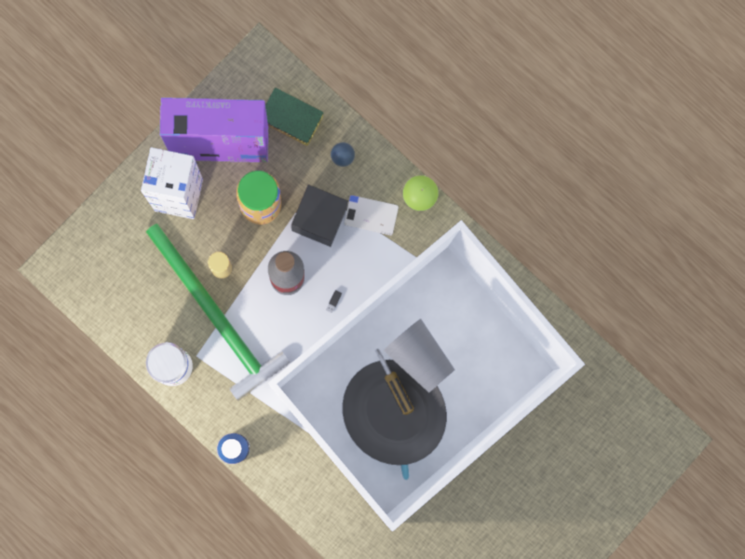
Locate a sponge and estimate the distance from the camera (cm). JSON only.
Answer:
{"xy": [292, 116], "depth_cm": 243.6}

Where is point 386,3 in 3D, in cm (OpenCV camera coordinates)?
(3.3, -68.4, 347.1)

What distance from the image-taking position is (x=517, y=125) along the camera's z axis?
3.450 metres

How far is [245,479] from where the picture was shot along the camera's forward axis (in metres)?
2.389

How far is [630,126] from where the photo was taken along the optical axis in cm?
346.2

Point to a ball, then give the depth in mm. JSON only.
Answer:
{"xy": [343, 154], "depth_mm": 2417}

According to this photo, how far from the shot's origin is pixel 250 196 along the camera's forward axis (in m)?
2.300

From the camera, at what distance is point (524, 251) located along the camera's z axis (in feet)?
11.205

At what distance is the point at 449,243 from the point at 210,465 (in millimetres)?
1177

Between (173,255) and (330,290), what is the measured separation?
0.275 metres

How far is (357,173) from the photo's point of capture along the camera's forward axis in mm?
2457

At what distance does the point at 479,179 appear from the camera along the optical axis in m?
3.431

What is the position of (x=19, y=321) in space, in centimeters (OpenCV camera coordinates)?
(-84.3, 10.1, 334.3)

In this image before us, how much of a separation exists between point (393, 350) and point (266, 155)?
0.435 metres

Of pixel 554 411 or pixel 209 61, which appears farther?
pixel 209 61

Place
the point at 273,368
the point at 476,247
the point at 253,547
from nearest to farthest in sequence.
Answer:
the point at 476,247, the point at 273,368, the point at 253,547

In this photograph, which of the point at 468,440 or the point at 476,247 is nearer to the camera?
the point at 476,247

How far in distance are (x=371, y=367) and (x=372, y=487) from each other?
9.13 inches

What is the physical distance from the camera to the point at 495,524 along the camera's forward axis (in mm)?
2398
